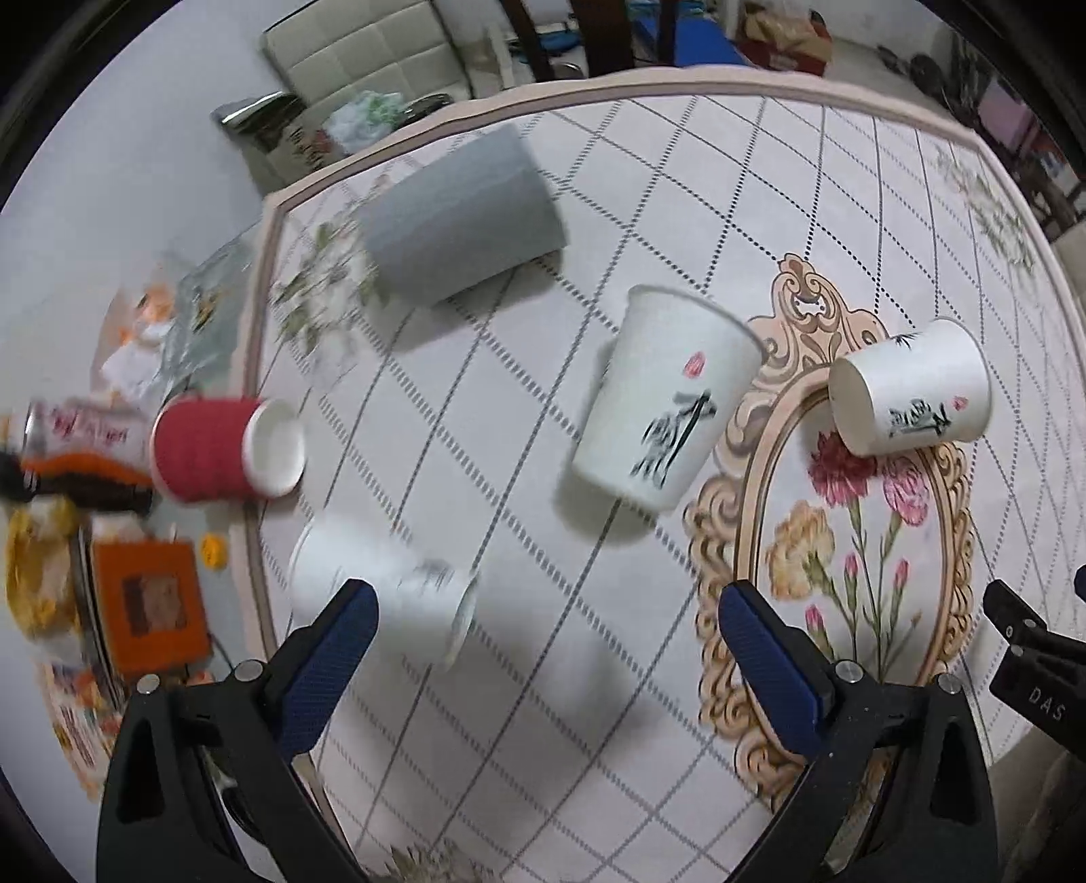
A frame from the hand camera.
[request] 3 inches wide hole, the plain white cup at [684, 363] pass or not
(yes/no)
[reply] yes
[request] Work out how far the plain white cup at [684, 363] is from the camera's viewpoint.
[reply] around 0.157 meters
